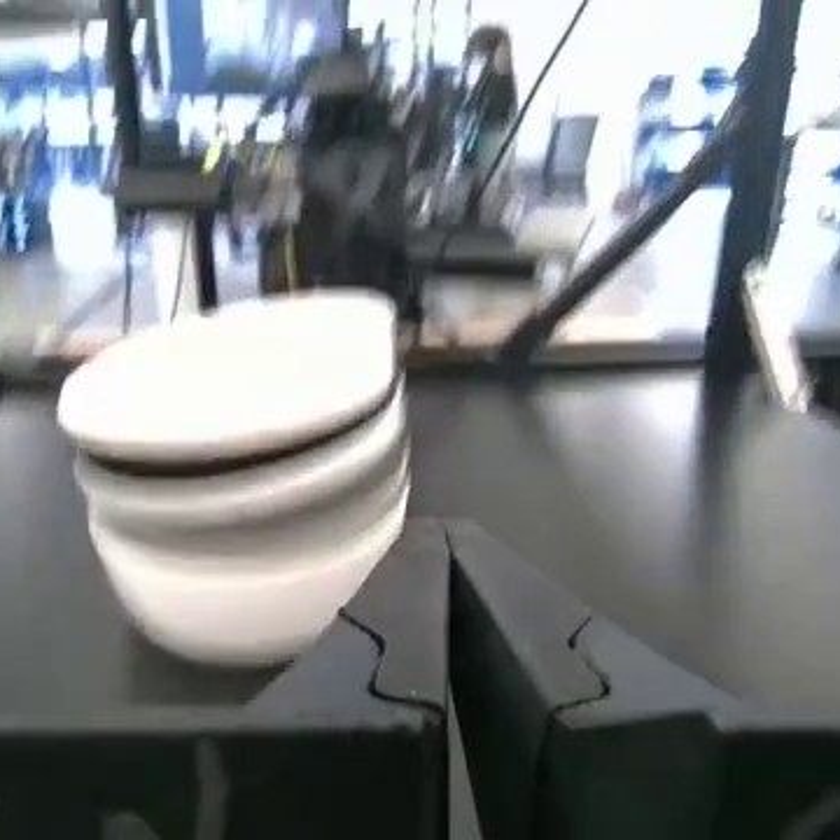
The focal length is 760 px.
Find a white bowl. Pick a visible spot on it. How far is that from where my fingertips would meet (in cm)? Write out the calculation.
Where the fingertips would meet: at (444, 559), depth ~ 11.0 cm
White bowl: at (253, 493), depth ~ 30.5 cm
Ahead = object depth - fingertip depth = 30.5 - 11.0 = 19.5 cm
Right of the fingertips ~ -5.9 cm
Down from the fingertips ~ 0.8 cm
Distance = sqrt(ahead**2 + right**2 + down**2) = sqrt(19.5**2 + (-5.9)**2 + 0.8**2) = 20.4 cm
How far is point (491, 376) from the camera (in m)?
0.745
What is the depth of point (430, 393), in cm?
70.3
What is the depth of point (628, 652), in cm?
6.6
